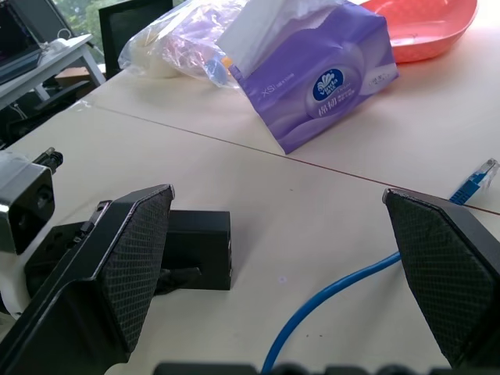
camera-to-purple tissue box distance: 25.6 centimeters
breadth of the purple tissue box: 12.6 centimeters
